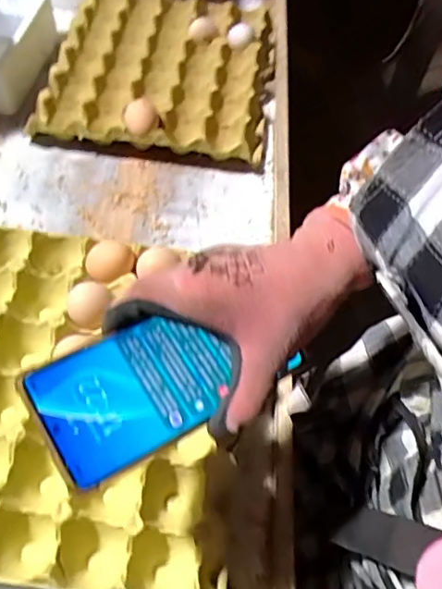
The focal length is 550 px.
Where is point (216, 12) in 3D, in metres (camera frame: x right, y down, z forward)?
(-0.006, -0.433, 0.853)

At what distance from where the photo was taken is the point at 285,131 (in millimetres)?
757

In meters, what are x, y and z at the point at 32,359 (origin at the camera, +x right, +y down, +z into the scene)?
(-0.169, 0.058, 0.495)

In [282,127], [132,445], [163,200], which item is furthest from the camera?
[282,127]

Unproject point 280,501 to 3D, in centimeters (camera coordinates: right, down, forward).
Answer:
(5.2, 17.9, 47.5)

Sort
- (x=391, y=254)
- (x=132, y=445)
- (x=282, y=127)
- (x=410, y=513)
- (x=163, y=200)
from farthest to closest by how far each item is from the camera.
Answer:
(x=282, y=127)
(x=163, y=200)
(x=410, y=513)
(x=132, y=445)
(x=391, y=254)

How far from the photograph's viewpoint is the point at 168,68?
2.507 feet

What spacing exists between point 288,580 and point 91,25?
0.744 meters

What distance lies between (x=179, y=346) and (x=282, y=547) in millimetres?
233

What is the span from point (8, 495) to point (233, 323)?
0.231 meters

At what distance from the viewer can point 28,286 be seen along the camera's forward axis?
49.3 cm

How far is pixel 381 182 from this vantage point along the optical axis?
0.822ft

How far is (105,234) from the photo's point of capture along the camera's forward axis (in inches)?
24.89

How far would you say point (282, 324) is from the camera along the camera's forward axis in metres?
0.299

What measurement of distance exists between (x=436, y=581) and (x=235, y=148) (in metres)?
0.553

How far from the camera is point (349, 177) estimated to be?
333mm

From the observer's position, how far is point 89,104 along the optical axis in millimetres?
697

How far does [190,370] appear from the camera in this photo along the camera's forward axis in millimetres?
327

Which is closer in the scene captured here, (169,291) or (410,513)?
(169,291)

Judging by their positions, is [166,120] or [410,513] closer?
[410,513]

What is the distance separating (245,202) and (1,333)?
335mm

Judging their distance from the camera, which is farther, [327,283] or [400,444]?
[400,444]

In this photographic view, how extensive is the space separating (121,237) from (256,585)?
1.250 ft
